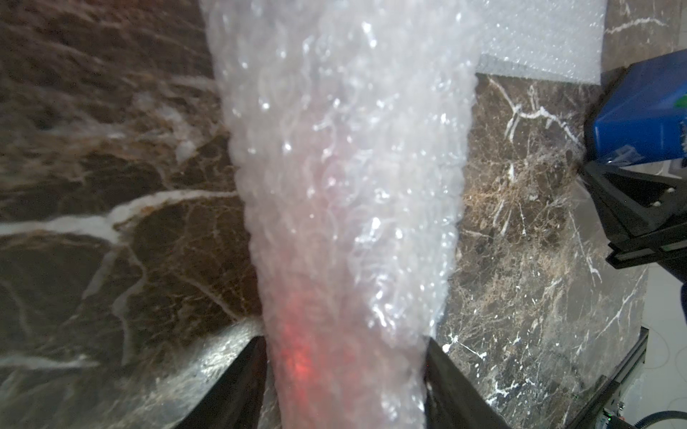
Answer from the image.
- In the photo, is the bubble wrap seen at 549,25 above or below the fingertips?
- The bubble wrap seen at 549,25 appears above the fingertips in the photo.
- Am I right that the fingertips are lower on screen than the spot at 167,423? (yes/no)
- No.
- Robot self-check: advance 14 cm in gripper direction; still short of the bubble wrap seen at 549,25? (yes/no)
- Yes
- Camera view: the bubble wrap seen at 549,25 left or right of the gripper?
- Right, that's it.
